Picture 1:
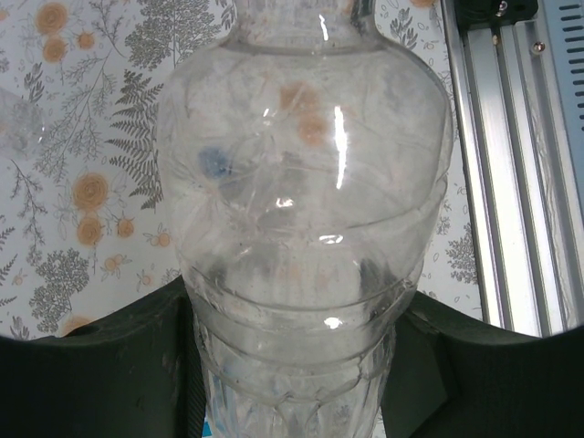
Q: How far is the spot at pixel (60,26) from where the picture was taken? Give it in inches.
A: 15.9 inches
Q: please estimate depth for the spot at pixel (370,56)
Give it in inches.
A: 14.0 inches
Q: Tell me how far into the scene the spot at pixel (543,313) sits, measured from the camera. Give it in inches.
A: 11.9 inches
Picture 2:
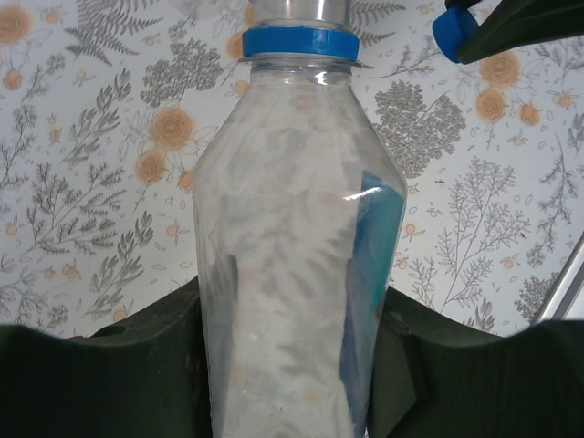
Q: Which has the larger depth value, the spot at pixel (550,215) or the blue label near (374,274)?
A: The spot at pixel (550,215)
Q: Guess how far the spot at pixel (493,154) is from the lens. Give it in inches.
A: 13.4 inches
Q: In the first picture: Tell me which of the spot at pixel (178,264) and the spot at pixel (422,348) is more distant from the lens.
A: The spot at pixel (178,264)
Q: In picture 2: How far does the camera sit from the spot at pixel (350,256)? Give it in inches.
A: 3.2 inches
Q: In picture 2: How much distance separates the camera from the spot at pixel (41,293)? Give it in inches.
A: 12.7 inches
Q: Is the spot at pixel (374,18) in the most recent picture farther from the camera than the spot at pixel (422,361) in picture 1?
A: Yes
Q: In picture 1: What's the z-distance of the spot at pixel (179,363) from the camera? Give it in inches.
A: 3.6 inches
